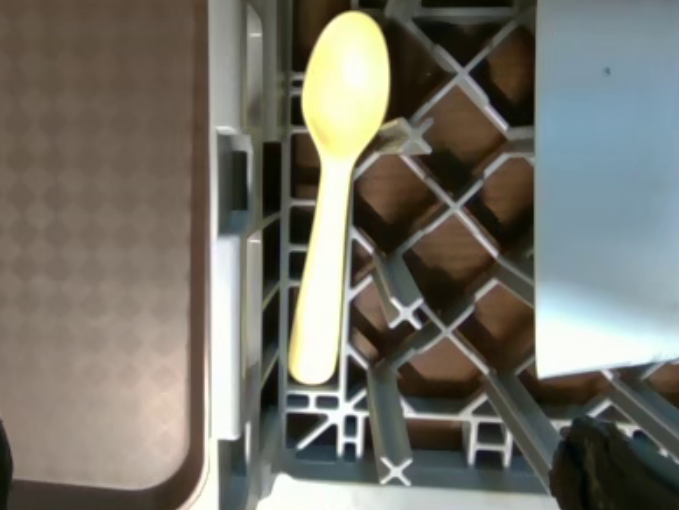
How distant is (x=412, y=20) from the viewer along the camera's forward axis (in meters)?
0.232

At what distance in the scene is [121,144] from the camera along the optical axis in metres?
0.255

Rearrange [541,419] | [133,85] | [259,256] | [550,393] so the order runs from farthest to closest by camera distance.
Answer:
[550,393] > [133,85] > [541,419] > [259,256]

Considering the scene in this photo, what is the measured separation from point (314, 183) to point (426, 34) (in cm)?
7.5

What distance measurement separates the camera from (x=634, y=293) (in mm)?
145

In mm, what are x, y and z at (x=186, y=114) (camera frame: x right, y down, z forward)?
(-70, -64, 253)

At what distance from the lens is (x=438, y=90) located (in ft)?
0.772

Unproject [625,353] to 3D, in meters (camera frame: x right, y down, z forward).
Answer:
(0.075, 0.026, 0.159)

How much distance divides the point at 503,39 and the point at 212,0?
0.139m

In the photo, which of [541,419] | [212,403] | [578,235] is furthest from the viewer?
[541,419]

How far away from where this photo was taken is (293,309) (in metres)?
0.257

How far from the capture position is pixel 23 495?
0.284 m

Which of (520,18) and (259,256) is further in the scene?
(520,18)

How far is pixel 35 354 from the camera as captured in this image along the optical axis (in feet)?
0.894

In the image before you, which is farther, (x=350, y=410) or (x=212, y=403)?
(x=350, y=410)

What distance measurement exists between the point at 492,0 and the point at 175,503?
272 mm

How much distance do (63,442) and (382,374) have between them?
171 mm

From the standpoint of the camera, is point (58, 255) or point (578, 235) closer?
point (578, 235)

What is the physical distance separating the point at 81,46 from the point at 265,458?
7.82 inches

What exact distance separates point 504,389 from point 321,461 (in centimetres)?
8.8

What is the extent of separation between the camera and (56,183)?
10.14 inches

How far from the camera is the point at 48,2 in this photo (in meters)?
0.244

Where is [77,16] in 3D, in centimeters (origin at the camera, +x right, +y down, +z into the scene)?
(-11.8, -10.8, 24.5)
